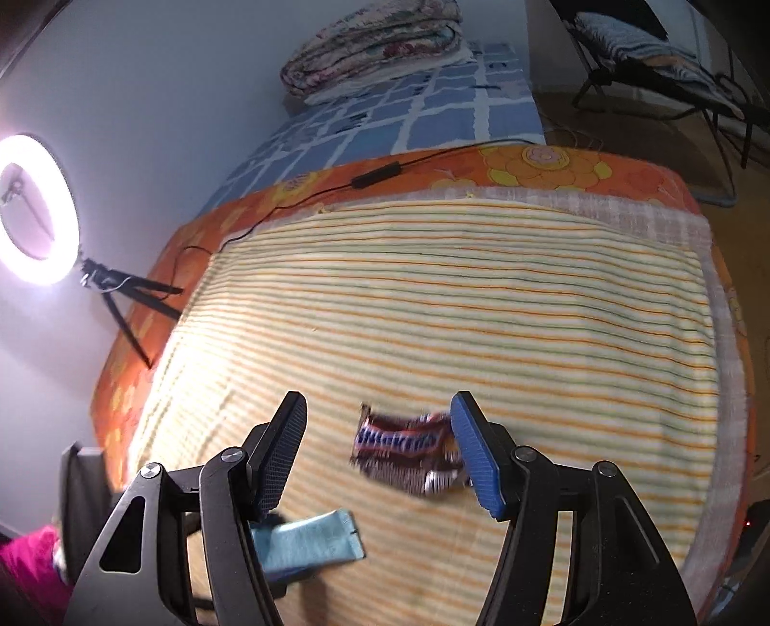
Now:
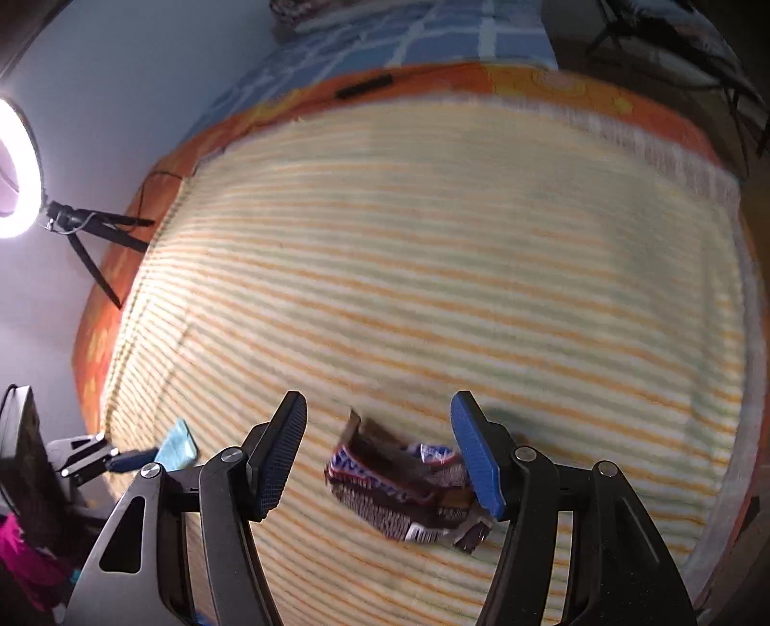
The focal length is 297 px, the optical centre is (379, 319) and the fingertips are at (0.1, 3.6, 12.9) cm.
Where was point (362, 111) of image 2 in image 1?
[377, 206]
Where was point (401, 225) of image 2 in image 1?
[414, 312]
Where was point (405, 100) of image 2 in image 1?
[414, 195]
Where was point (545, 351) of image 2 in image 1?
[529, 405]
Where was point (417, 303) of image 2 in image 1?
[430, 377]
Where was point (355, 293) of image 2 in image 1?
[381, 370]
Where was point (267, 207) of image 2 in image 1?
[297, 292]
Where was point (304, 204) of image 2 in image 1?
[331, 292]
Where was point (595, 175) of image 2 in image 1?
[573, 253]
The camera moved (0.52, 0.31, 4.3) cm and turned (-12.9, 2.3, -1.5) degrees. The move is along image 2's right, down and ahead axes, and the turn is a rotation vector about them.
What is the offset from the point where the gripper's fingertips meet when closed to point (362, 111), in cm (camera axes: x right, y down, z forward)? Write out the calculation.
In image 1: (377, 206)
Lens distortion: too large to triangulate
Depth ≈ 21.1 cm
Right of the camera ≈ -1.5 cm
Down from the camera ≈ -18.0 cm
Offset = (right, down, depth) − fingertips = (-1.5, -18.0, 21.1) − (0.1, 3.6, 12.9) = (-1.6, -21.6, 8.2) cm
Between the fingers? no
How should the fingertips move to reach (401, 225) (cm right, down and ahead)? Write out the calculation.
In image 1: (414, 312)
Lens distortion: too large to triangulate
Depth ≈ 16.6 cm
Right of the camera ≈ 1.3 cm
Down from the camera ≈ -5.5 cm
Offset = (right, down, depth) − fingertips = (1.3, -5.5, 16.6) − (0.1, 3.6, 12.9) = (1.2, -9.1, 3.7) cm
Between the fingers? no
